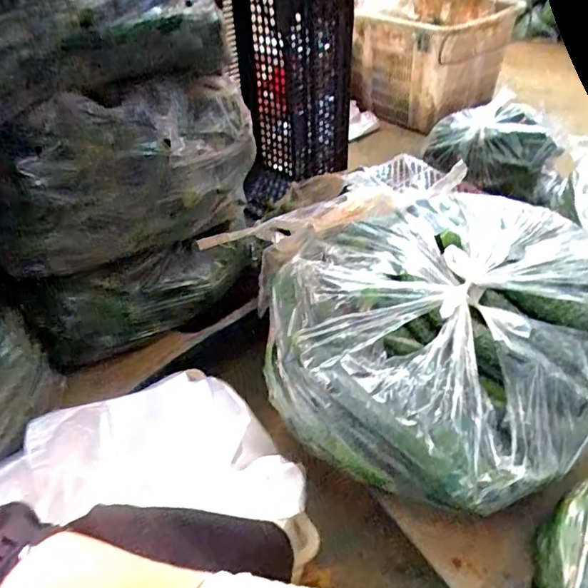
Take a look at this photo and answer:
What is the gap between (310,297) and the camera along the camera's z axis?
641 mm

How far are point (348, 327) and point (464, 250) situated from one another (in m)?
0.179

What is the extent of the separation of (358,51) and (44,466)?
75.25 inches

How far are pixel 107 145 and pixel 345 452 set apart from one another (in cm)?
50.7

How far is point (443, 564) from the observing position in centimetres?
60.0

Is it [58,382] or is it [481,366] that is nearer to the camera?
[481,366]

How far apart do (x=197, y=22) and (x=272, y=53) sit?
2.447 feet

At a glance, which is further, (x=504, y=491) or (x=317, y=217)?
(x=317, y=217)

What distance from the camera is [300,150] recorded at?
4.489ft

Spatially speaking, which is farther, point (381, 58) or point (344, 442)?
point (381, 58)

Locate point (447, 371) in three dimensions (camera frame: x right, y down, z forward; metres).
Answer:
(0.170, 0.086, 0.555)

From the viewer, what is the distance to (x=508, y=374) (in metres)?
0.568

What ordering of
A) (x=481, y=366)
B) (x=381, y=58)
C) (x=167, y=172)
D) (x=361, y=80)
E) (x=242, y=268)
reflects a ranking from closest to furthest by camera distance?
(x=481, y=366) < (x=167, y=172) < (x=242, y=268) < (x=381, y=58) < (x=361, y=80)

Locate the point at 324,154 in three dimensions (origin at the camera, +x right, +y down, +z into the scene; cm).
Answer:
(8.6, -39.7, 142.4)

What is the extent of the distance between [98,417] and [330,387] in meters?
0.373

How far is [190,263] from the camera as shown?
34.40 inches

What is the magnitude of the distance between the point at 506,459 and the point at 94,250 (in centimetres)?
61.4

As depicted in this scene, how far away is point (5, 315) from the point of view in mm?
727

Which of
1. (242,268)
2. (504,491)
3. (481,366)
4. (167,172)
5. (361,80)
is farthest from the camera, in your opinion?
(361,80)

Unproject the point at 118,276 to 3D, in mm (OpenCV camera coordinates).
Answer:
(-276, -28, 789)

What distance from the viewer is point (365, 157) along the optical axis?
194.1 centimetres

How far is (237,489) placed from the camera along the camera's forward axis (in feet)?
1.975

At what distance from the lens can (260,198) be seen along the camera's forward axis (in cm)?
155.7
